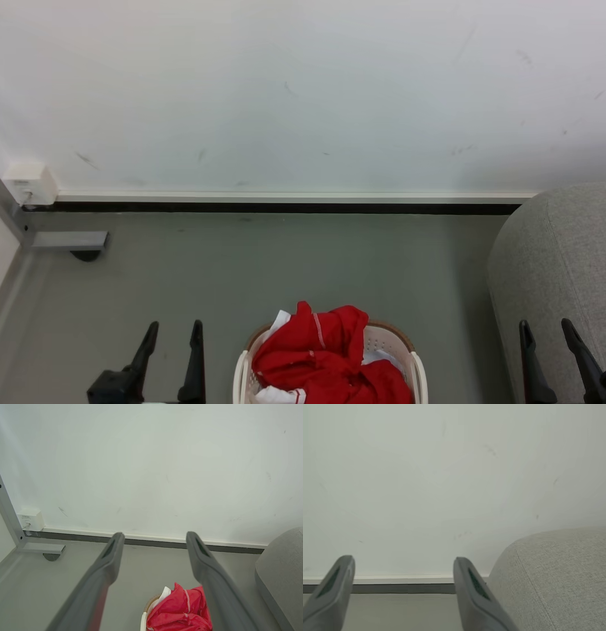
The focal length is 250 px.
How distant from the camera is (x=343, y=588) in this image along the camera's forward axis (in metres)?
0.083

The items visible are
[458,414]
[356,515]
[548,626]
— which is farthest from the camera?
[356,515]

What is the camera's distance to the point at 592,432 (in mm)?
627

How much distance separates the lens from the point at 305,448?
590 millimetres

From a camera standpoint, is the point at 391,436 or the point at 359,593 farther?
the point at 359,593

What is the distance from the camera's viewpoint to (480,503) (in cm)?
68.1

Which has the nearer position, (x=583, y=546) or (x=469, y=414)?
(x=583, y=546)

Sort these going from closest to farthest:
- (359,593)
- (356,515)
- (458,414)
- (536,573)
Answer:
1. (536,573)
2. (458,414)
3. (356,515)
4. (359,593)

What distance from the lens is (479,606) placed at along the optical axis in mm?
82

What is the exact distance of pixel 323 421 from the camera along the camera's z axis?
0.572 m

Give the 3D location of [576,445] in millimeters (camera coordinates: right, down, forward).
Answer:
(268, -159, 636)

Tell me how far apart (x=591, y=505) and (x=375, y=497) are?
1.795ft

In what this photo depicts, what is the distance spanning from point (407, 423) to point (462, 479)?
0.606 feet

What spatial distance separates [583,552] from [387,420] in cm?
47.1

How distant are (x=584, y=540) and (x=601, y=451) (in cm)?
33.0

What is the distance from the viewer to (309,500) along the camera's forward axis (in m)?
0.645

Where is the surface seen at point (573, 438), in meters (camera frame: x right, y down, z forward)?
(0.258, -0.173, 0.629)

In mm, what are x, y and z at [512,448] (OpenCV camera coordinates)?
(127, -156, 628)

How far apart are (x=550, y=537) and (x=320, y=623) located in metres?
0.415

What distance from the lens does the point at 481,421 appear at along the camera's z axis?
601 millimetres

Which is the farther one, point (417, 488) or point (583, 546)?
point (417, 488)

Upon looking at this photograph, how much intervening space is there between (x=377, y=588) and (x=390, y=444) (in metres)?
0.446

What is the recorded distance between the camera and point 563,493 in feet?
2.239
